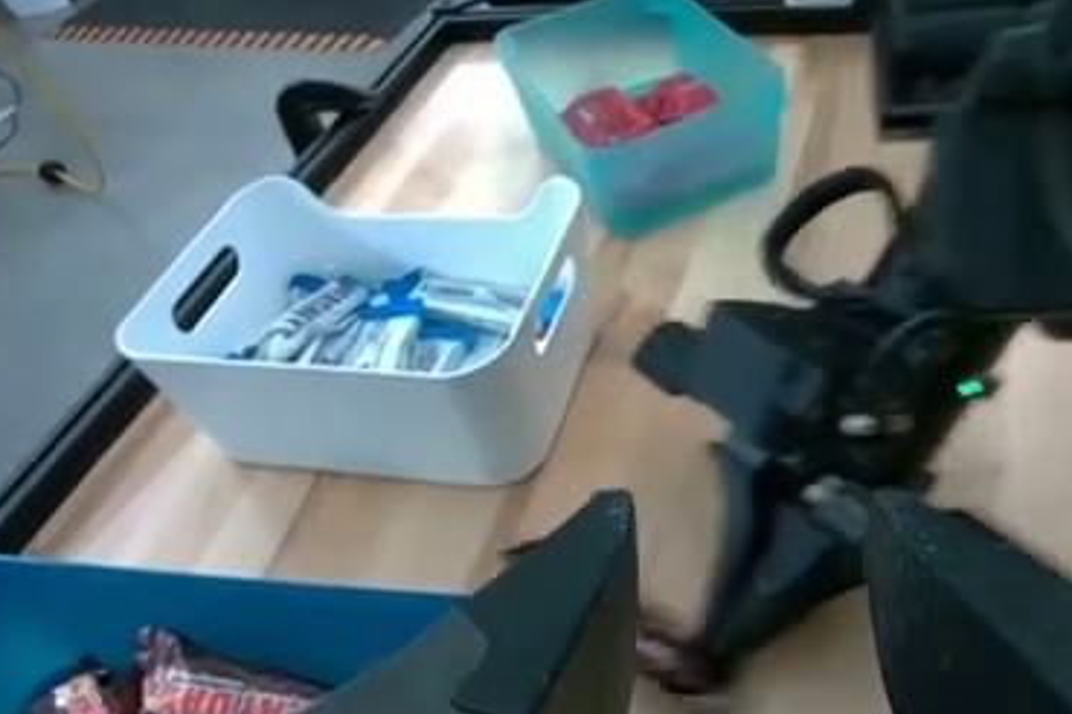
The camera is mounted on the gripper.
Measured from the camera, the white handled bin at (457, 428) is thirty-nine centimetres away.
In the real world, the longest dimension of the white handled bin at (457, 428) is about twenty-two centimetres.
The dark brown-red candy bar at (210, 692) sits thirty-four centimetres from the camera.
